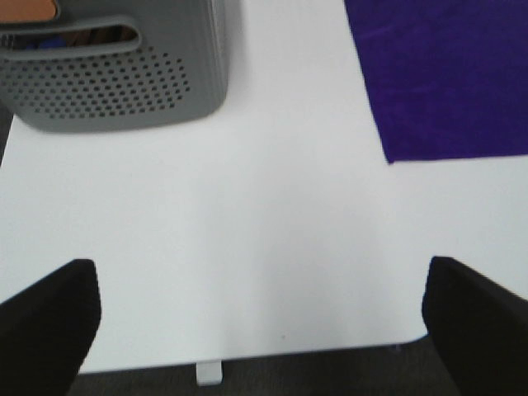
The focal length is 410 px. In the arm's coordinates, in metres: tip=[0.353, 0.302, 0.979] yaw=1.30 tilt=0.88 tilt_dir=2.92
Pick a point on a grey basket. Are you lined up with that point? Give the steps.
Grey basket: pixel (166, 76)
Going straight down, the gripper lands at: (271, 366)
Offset right in the image ≈ -0.096 m
Offset up in the image ≈ 0.239 m
Image right, in the arm's axes = (cos(yaw), sin(yaw)) = (cos(1.30), sin(1.30)) = (0.267, 0.964)
Image up, in the arm's axes = (-sin(yaw), cos(yaw)) = (-0.964, 0.267)
Move = offset right × image right + offset up × image up = -0.096 × (0.267, 0.964) + 0.239 × (-0.964, 0.267) = (-0.256, -0.029) m
New position = tip + move = (0.353, 0.302) + (-0.256, -0.029) = (0.097, 0.273) m
Distance to move = √((-0.256)² + (-0.029)²) = 0.258 m
Lined up (within 0.02 m)? 0.258 ≥ 0.02, so no
